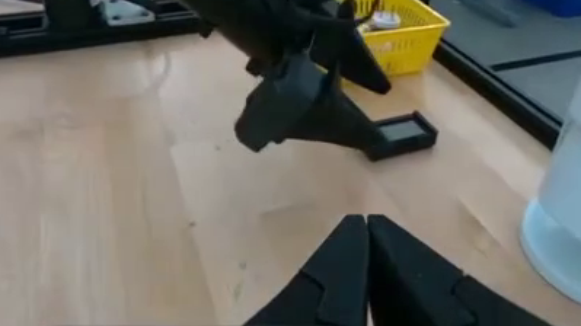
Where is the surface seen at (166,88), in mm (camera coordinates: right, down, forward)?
(-121, -74, 471)

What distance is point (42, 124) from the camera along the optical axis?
0.421 m

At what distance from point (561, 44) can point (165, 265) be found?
9.127 feet

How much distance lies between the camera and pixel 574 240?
30.6 centimetres

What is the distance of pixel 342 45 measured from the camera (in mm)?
340

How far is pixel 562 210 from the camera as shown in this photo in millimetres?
260

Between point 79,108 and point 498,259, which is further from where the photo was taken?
point 79,108

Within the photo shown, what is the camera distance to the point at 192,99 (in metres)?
0.455

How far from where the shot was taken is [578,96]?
9.73 inches

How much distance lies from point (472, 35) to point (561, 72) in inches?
20.08

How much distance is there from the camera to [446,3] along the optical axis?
9.539ft

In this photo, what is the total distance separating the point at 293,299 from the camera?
6.7 cm

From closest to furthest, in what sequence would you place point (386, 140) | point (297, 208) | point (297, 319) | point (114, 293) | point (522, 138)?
point (297, 319), point (114, 293), point (297, 208), point (386, 140), point (522, 138)

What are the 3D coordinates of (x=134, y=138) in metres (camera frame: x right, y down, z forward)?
(-0.131, -0.020, 0.406)

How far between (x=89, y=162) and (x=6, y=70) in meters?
0.196

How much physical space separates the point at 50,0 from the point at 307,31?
346mm

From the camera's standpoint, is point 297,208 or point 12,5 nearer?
point 297,208

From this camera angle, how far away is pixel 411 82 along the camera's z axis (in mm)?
490

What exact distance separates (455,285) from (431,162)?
1.088 ft

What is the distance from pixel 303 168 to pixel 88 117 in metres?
0.202

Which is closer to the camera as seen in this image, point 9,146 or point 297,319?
point 297,319

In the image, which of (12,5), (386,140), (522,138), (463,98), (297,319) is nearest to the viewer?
(297,319)

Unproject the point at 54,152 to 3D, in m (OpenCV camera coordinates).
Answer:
(-0.189, -0.009, 0.390)
